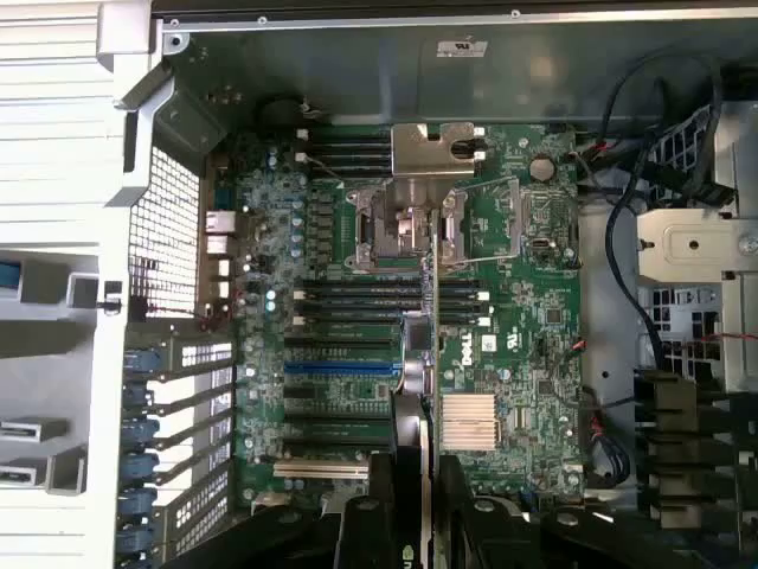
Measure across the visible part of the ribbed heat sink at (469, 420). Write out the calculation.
Actual span ≈ 4.5 cm
Opposite edges: (469, 394), (469, 451)
Apparent span = 451 − 394 = 57 px
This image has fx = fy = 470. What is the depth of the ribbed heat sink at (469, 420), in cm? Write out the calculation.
Depth = focal length × actual span ÷ apparent span = 470 × 4.5 ÷ 57 = 37.1 cm
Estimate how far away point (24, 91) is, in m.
0.46
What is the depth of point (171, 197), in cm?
32.1
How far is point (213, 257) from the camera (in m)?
0.38
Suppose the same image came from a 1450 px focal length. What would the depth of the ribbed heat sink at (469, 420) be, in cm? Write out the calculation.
Depth = focal length × actual span ÷ apparent span = 1450 × 4.5 ÷ 57 = 114.5 cm
